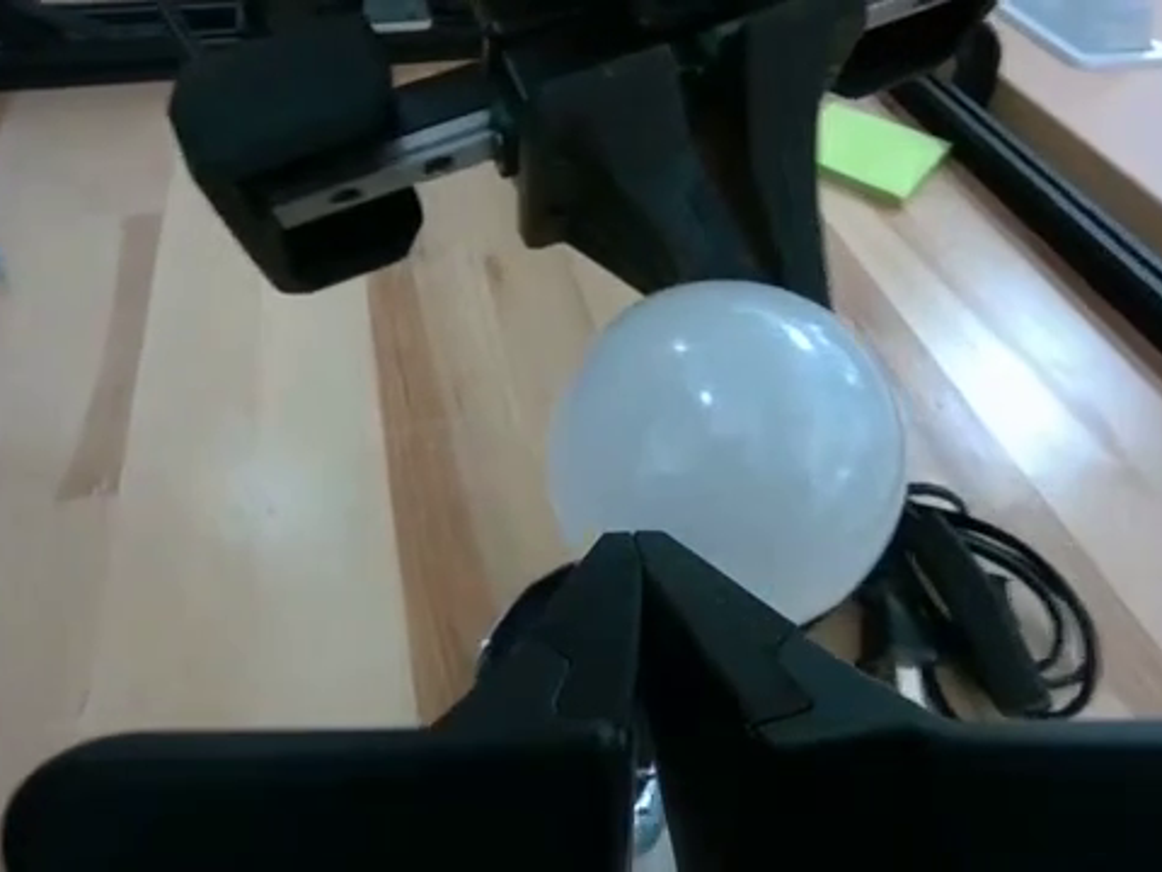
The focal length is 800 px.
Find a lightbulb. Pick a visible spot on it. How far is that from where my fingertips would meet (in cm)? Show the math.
Where the fingertips would meet: at (659, 571), depth ≈ 10.9 cm
Lightbulb: at (725, 422), depth ≈ 13.0 cm
Ahead = object depth - fingertip depth = 13.0 - 10.9 = 2.1 cm
Right of the fingertips ≈ 1.3 cm
Down from the fingertips ≈ -2.1 cm
Distance = sqrt(ahead^2 + right^2 + down^2) = sqrt(2.1^2 + 1.3^2 + (-2.1)^2) = 3.2 cm
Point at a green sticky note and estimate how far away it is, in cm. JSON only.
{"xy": [877, 153], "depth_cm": 43.3}
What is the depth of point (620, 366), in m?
0.139
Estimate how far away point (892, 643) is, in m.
0.239
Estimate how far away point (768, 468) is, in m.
0.128
